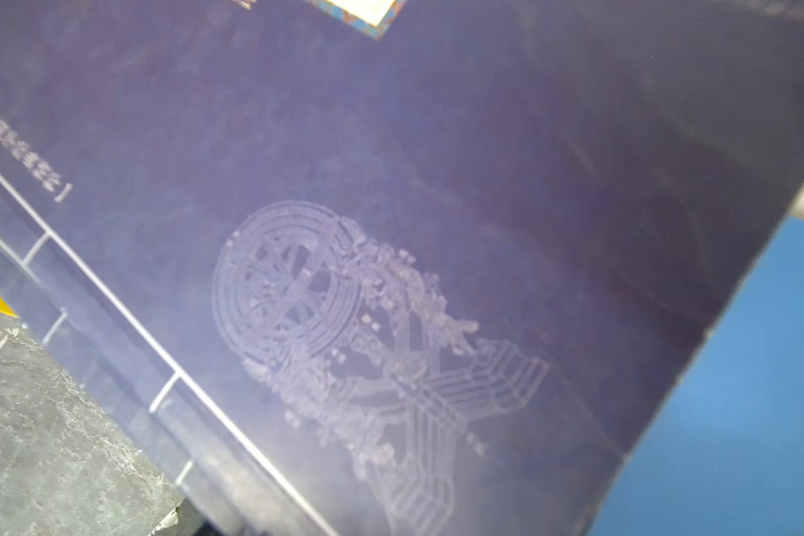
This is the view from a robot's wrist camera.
Up/down to aim the gripper at the top navy cover near 413,265 (camera frame) - Up.
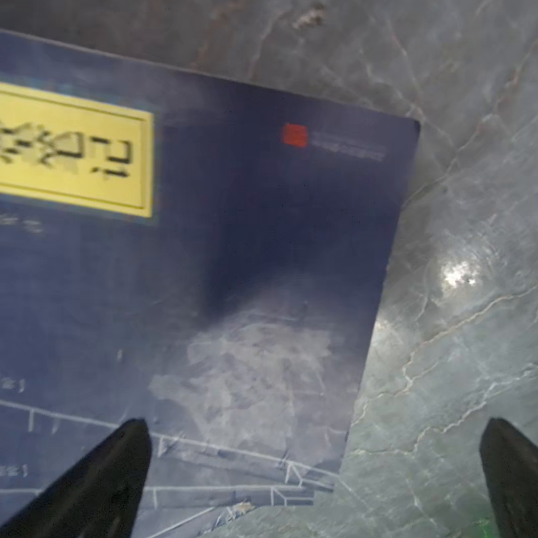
Up/down to aim the gripper at the top navy book near 115,265 (camera frame) - Up.
